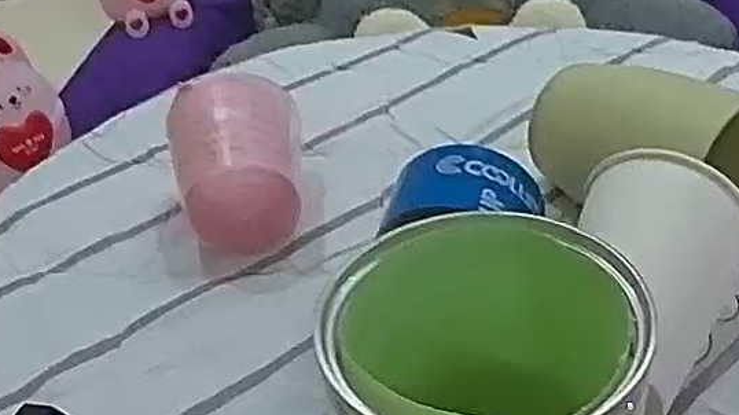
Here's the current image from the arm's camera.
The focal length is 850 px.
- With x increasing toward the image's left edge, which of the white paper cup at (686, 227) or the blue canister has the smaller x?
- The white paper cup.
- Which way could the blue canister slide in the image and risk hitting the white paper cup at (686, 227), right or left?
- Right.
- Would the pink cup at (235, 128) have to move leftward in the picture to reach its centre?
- No.
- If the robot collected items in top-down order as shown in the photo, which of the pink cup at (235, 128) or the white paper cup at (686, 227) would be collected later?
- The white paper cup.
